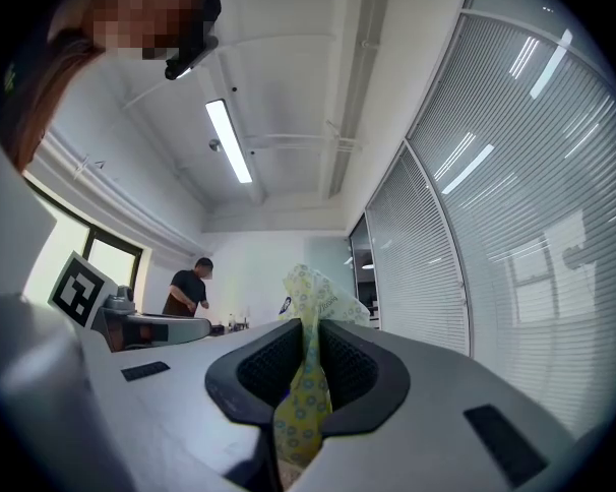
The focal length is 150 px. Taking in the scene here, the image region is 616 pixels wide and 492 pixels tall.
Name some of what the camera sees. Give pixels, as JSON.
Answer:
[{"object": "packet", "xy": [308, 395]}]

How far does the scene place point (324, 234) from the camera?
2918 millimetres

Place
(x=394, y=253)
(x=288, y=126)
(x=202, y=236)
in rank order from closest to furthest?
(x=394, y=253)
(x=288, y=126)
(x=202, y=236)

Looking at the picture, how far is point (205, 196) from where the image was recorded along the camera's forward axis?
294.5cm

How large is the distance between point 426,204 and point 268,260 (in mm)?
2467

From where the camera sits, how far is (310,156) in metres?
2.51

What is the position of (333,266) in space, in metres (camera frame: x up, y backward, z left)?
(-0.374, -2.695, -0.462)

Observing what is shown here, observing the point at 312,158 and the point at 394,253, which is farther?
the point at 312,158

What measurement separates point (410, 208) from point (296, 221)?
2.35m

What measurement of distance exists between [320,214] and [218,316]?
111.58 inches

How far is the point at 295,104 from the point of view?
5.375ft

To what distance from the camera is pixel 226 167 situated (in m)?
2.40

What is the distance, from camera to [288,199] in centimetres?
335.7

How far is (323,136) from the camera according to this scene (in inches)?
72.80

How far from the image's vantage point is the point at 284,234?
2919 mm

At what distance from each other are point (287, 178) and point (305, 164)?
494 millimetres

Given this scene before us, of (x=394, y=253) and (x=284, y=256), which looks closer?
(x=394, y=253)

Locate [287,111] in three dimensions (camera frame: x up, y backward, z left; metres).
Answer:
(1.891, -1.723, 0.303)
